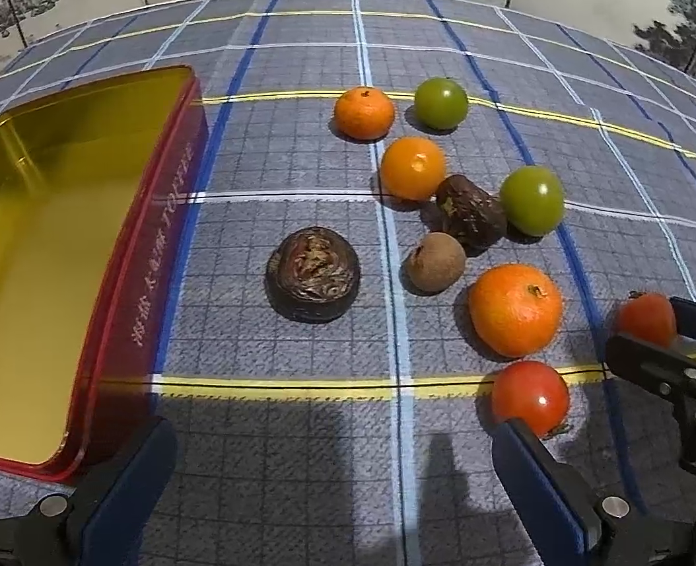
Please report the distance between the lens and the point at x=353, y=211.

Roughly 0.211 m.

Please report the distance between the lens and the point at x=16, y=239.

Roughly 0.194 m.

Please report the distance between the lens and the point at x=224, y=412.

Roughly 0.148 m.

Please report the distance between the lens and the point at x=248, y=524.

Roughly 0.124 m.

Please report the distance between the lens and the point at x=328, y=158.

Roughly 0.235 m.

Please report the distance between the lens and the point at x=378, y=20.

Roughly 0.389 m.

